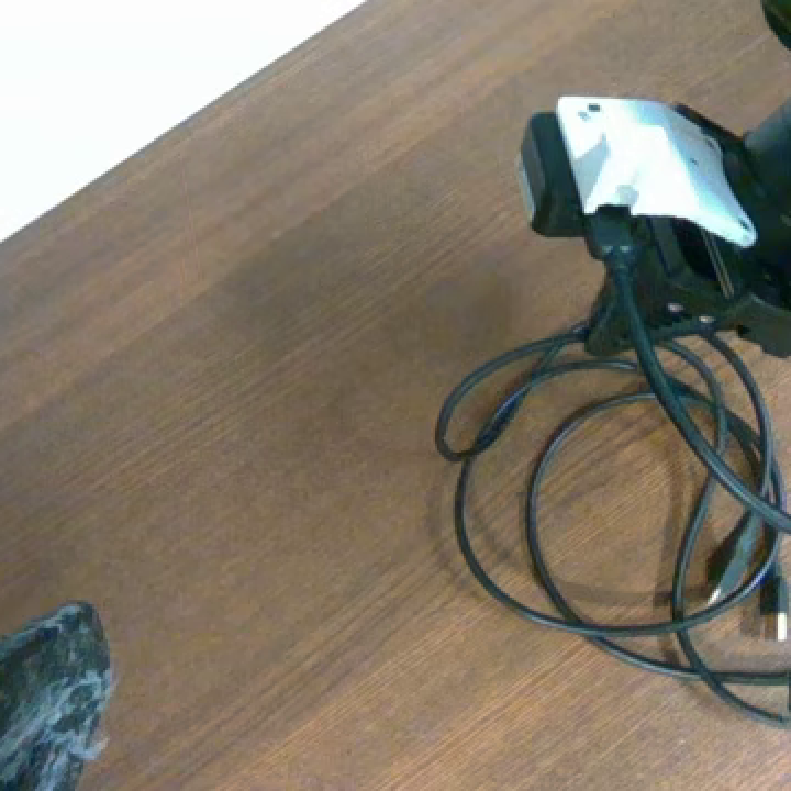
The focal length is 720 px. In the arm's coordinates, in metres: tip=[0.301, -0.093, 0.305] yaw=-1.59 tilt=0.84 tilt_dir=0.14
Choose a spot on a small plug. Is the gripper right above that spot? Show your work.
Small plug: pixel (776, 585)
Spot straight below the gripper: (559, 666)
Error right in the picture ≈ 0.117 m
Error up in the picture ≈ 0.041 m
Picture right, in the arm's axes = (cos(yaw), sin(yaw)) = (cos(-1.59), sin(-1.59)) = (-0.019, -1.000)
Picture up, in the arm's axes = (-sin(yaw), cos(yaw)) = (1.000, -0.019)
Move = error right · picture right + error up · picture up = 0.117 · (-0.019, -1.000) + 0.041 · (1.000, -0.019) = (0.039, -0.118) m
New position = tip + move = (0.301, -0.093) + (0.039, -0.118) = (0.340, -0.211) m
Length of the move = √(0.039² + (-0.118)²) = 0.124 m
Lined up (within 0.02 m)? 0.124 ≥ 0.02, so no
